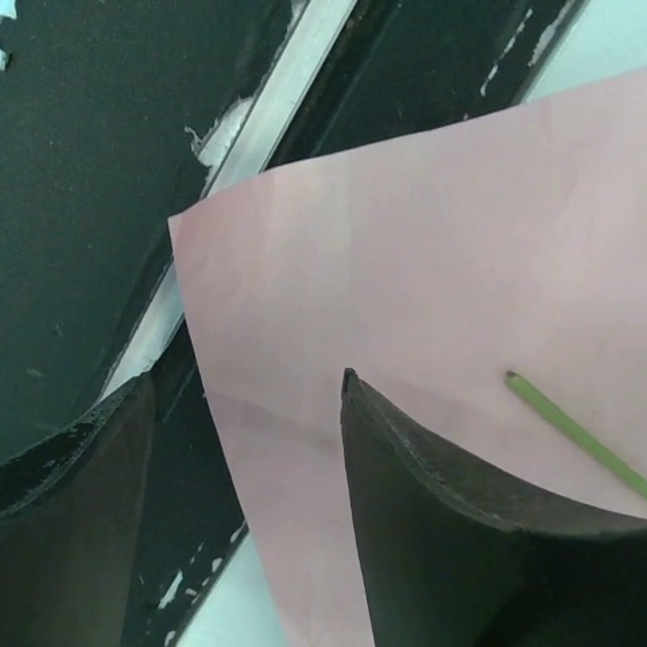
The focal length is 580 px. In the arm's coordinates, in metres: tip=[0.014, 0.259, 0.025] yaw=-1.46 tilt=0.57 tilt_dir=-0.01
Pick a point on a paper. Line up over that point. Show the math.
Paper: at (568, 241)
Where the gripper would land: (242, 363)
Offset right in the image ≈ 0.095 m
Offset up in the image ≈ 0.034 m
Image right, in the arm's axes = (cos(yaw), sin(yaw)) = (cos(-1.46), sin(-1.46)) = (0.111, -0.994)
Image up, in the arm's axes = (-sin(yaw), cos(yaw)) = (0.994, 0.111)
Move = offset right × image right + offset up × image up = 0.095 × (0.111, -0.994) + 0.034 × (0.994, 0.111) = (0.044, -0.091) m
New position = tip + move = (0.014, 0.259) + (0.044, -0.091) = (0.058, 0.168) m
Length of the move = √(0.044² + (-0.091)²) = 0.101 m
Lined up already (within 0.02 m)? 0.101 ≥ 0.02, so no
